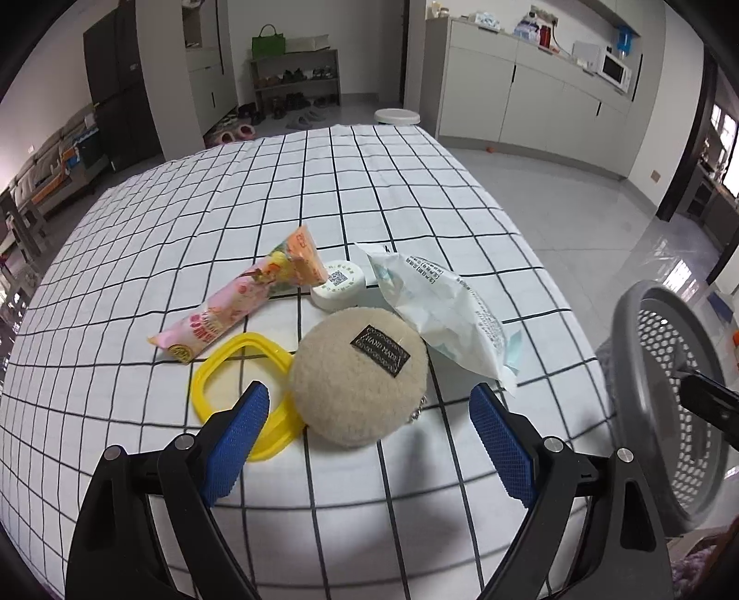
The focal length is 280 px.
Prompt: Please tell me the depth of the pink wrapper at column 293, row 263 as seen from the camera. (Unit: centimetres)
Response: 16.7 centimetres.

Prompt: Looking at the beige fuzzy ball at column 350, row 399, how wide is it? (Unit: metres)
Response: 0.061 metres.

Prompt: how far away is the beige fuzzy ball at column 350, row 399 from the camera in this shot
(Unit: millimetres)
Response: 112 millimetres.

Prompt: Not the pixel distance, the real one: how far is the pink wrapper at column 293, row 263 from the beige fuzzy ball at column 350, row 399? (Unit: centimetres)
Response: 9.3 centimetres.

